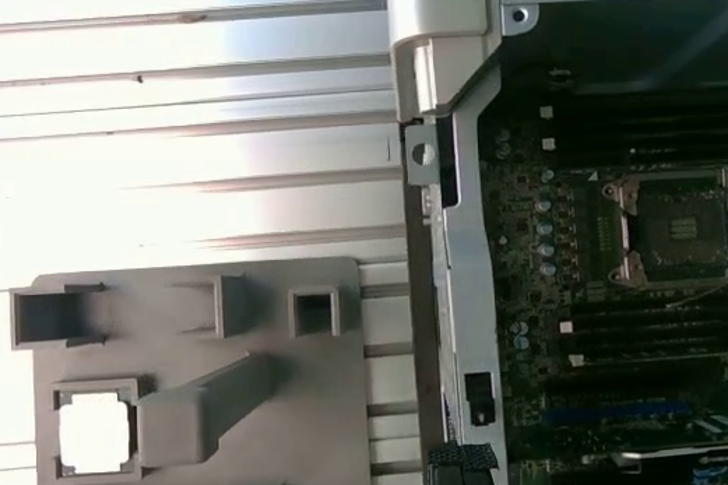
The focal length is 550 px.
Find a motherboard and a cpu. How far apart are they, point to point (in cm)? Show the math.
Motherboard: at (674, 231), depth: about 35.9 cm
Cpu: at (94, 432), depth: about 34.5 cm
Gap in the image plane: about 39.2 cm
Depth gap = 35.9 - 34.5 = 1.4 cm
Total distance = sqrt(gap in the image plane^2 + depth gap^2) = sqrt(39.2^2 + 1.4^2) = 39.2 cm
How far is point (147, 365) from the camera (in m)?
0.362
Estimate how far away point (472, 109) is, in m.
0.224
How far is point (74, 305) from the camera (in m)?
0.361
